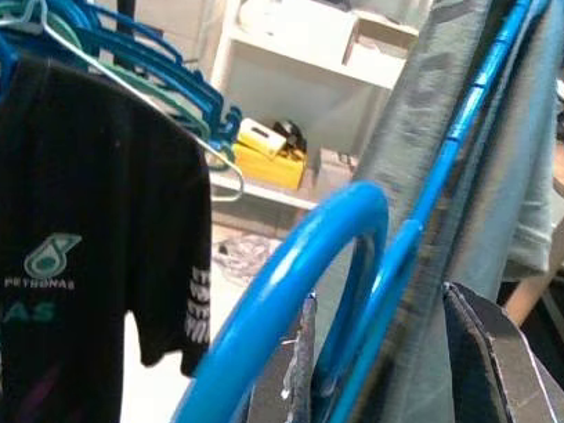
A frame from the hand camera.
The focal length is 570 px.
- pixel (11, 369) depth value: 52.8 cm
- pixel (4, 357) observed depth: 51.7 cm
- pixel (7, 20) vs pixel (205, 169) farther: pixel (205, 169)
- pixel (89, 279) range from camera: 51.2 cm
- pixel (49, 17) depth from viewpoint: 40.7 cm
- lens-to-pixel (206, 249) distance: 54.1 cm
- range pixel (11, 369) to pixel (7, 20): 31.1 cm
